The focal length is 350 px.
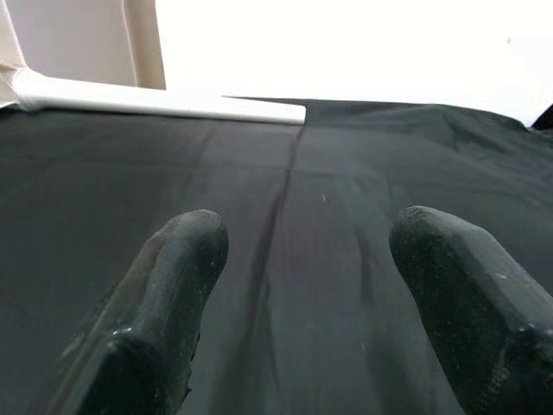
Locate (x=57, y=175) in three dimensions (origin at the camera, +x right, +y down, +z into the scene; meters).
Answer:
(-0.202, -0.027, 0.314)

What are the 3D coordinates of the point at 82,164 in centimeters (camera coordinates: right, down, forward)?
(-19.3, -4.0, 33.9)

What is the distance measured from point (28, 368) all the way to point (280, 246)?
15.0cm

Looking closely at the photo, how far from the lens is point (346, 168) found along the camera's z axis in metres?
0.372

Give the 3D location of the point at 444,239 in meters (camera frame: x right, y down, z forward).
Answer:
(0.035, 0.007, 0.076)

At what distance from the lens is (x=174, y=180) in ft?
1.057

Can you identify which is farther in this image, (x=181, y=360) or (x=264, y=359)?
(x=264, y=359)

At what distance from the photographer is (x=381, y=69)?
555mm

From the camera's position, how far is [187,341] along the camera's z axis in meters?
0.071

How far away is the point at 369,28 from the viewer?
0.533 metres

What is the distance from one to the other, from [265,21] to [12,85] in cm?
35.7

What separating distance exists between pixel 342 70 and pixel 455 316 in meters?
0.550

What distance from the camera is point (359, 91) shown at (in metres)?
0.572

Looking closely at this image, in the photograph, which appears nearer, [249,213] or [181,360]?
[181,360]

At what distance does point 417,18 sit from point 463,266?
56.2cm

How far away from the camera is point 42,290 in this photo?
0.193 metres

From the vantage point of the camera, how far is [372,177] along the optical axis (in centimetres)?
35.6

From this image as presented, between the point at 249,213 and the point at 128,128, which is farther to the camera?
the point at 128,128

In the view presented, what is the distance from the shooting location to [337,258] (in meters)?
0.240

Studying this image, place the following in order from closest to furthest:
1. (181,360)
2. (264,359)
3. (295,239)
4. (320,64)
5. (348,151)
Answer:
1. (181,360)
2. (264,359)
3. (295,239)
4. (348,151)
5. (320,64)

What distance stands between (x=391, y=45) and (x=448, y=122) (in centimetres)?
14.7

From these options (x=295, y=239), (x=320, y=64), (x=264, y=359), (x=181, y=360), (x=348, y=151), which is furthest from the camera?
(x=320, y=64)

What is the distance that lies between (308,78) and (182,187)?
347 millimetres
